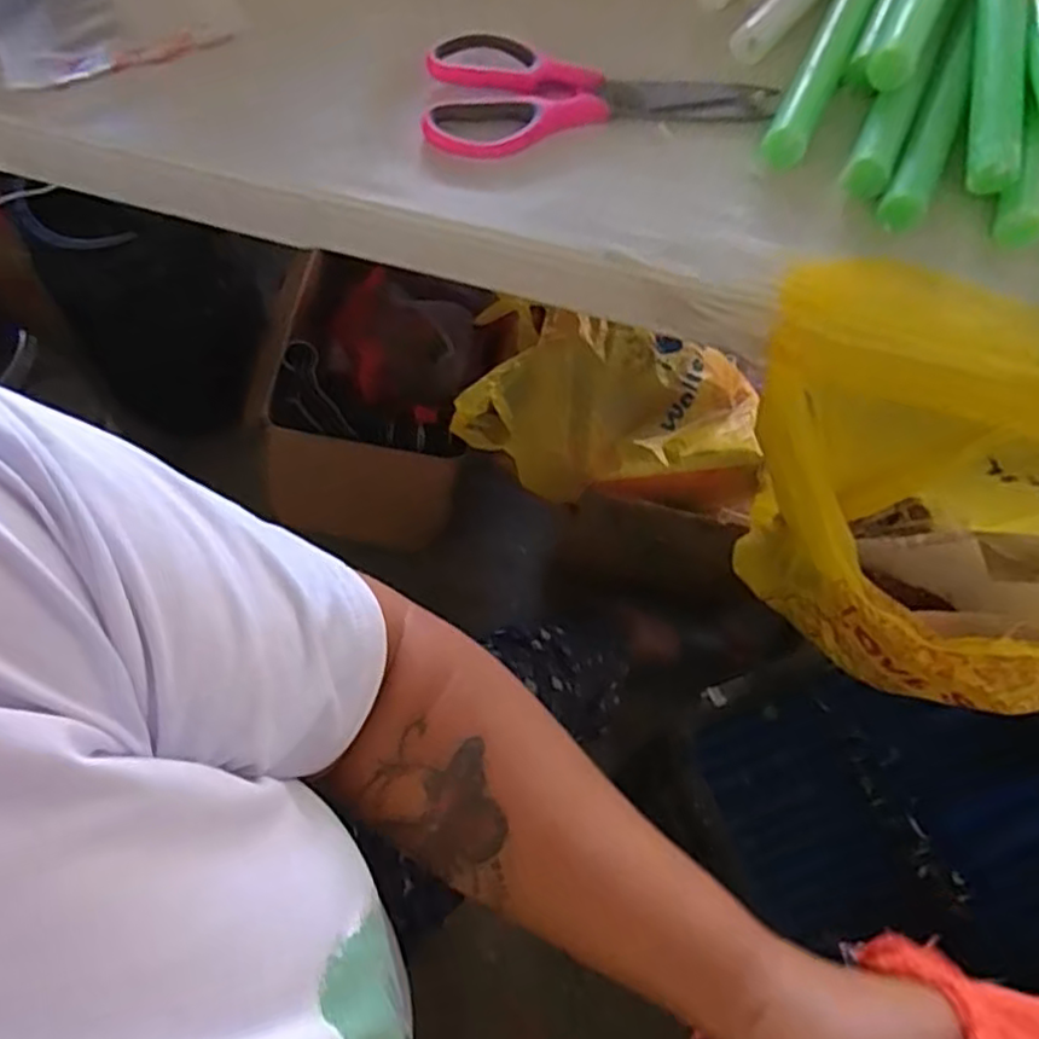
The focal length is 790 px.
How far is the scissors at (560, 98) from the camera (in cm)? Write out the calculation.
Edge pixels: (427, 108), (778, 105)
Real size across the line of sight ≈ 20.5 cm
Size in pixels = √((778 − 427)² + (108 − 105)²) = 351 px
Depth = focal length × real size / size in pixels = 790 × 20.5 / 351 = 46.1 cm
